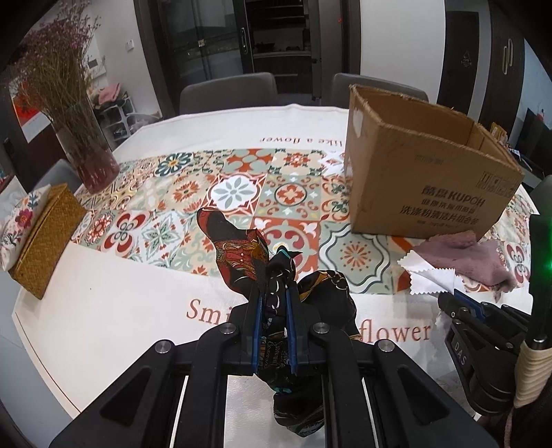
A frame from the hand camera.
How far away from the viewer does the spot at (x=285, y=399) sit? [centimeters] Roughly 9.6 centimeters from the viewpoint.
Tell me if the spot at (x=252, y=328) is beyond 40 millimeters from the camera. Yes
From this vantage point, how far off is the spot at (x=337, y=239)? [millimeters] Around 262 millimeters.
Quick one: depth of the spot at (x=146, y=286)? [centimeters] Its depth is about 24.0 centimeters.
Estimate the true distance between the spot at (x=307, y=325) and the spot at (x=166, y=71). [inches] About 79.7 inches.
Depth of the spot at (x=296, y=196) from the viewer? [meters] It's about 0.317 meters away.
